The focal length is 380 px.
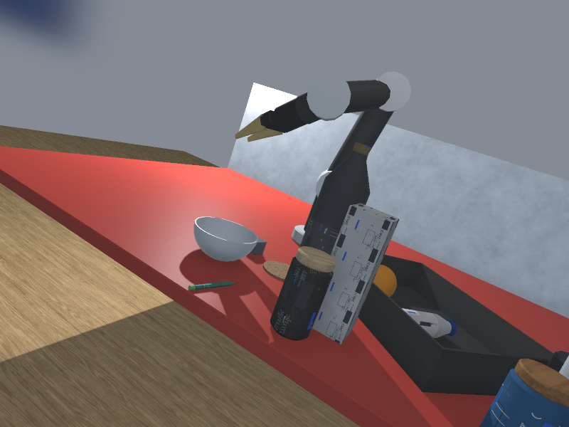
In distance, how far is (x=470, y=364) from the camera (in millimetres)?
574

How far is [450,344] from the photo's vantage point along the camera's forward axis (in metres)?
0.753

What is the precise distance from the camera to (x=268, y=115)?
94.3cm

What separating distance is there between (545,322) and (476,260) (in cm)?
32.3

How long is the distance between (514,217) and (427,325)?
883 millimetres

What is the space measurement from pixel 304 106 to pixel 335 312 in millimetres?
495

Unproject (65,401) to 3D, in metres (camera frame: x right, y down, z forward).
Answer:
(-0.686, 0.587, 1.184)

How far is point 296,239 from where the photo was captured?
1.066 meters

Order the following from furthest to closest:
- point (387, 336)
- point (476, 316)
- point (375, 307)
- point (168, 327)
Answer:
point (168, 327), point (476, 316), point (375, 307), point (387, 336)

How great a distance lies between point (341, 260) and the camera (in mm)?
601

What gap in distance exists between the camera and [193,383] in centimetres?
143.9

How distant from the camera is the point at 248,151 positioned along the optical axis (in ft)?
6.122

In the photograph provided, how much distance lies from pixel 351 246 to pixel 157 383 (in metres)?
1.122

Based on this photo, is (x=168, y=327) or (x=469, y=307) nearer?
(x=469, y=307)

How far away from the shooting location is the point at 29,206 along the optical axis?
244.0 cm

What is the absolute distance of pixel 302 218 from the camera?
140.2cm

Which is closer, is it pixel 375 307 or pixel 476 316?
pixel 375 307

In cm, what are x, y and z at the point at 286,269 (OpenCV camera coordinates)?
(0.4, 12.4, 83.7)

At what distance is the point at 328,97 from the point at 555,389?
644mm

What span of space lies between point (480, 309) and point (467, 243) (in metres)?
0.677

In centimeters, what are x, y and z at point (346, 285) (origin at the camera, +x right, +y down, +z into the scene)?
(9.9, 11.3, 59.9)

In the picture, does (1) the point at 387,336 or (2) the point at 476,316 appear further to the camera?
(2) the point at 476,316

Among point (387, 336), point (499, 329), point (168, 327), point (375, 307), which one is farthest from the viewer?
point (168, 327)
